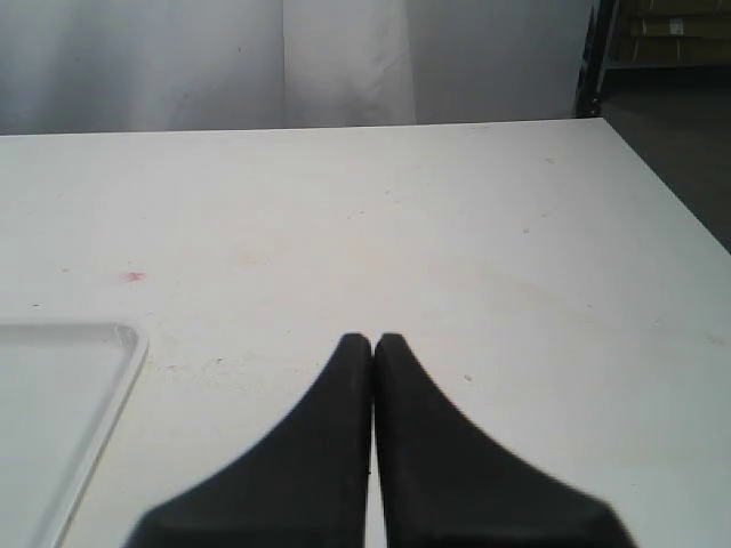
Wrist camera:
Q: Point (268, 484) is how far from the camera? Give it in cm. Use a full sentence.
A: The range from the camera to point (268, 484) is 6.3 centimetres.
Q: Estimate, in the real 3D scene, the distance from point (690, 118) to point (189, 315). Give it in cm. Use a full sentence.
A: The distance from point (690, 118) to point (189, 315) is 230.5 centimetres.
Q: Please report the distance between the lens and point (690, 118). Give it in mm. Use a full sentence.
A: The camera is separated from point (690, 118) by 2170 millimetres.
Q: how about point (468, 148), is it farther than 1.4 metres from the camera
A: Nope
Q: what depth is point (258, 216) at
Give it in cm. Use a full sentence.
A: Seen from the camera, point (258, 216) lies at a depth of 51.1 centimetres.
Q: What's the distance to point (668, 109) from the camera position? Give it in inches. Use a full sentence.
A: The depth of point (668, 109) is 88.5 inches.
